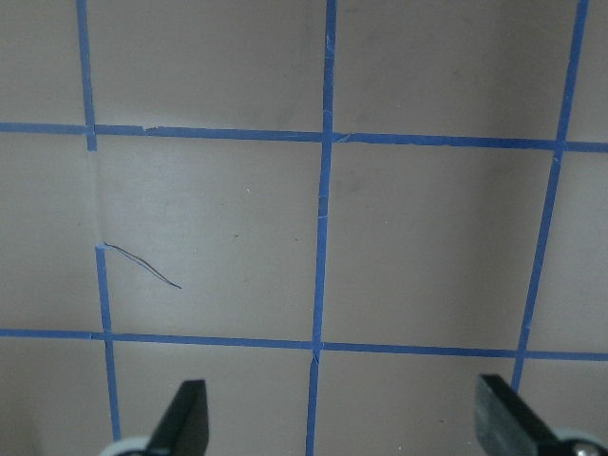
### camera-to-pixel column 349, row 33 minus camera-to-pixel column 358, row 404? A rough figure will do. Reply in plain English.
Roughly -0.11 m.

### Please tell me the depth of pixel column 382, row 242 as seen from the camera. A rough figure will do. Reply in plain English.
Looks like 0.48 m.

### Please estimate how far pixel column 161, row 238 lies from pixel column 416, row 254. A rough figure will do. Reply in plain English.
My estimate is 0.28 m.

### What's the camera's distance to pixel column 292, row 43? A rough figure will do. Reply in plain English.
I'd estimate 0.43 m.

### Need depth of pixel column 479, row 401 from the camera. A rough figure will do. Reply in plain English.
0.14 m, roughly.

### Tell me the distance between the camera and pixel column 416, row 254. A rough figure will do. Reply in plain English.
I'd say 0.49 m.

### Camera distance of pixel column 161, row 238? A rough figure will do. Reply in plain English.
Roughly 0.49 m.

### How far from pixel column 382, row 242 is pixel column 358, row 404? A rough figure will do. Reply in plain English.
About 0.21 m apart.

